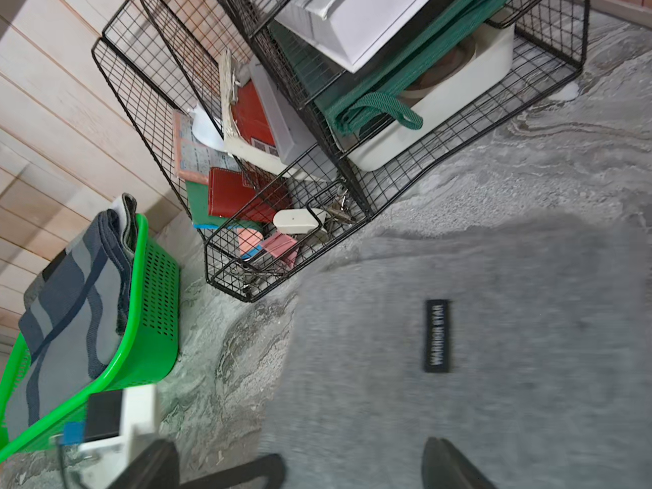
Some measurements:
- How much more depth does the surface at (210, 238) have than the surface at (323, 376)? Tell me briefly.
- Around 84 millimeters, I think.
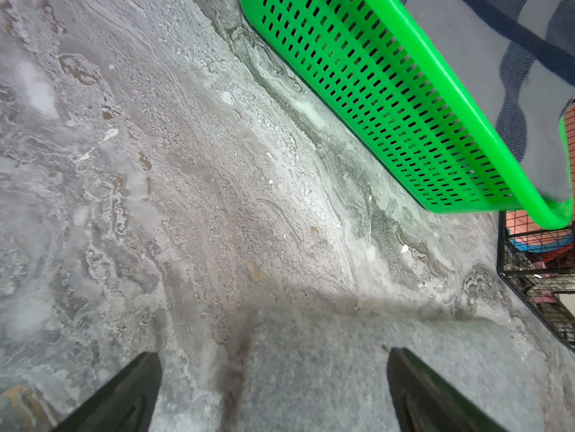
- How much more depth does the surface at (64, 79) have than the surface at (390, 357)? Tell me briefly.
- Around 41 millimeters, I think.
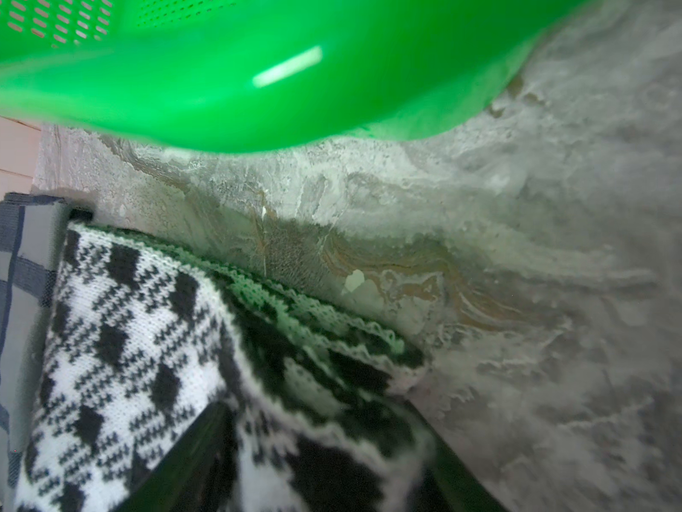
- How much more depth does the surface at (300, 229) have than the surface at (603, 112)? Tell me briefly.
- Around 48 millimeters, I think.
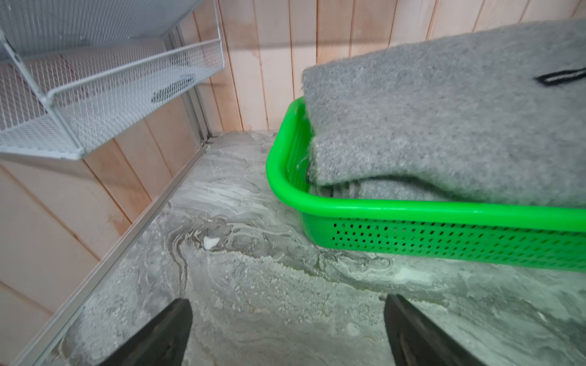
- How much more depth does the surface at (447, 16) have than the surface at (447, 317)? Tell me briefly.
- Around 185 millimeters, I think.
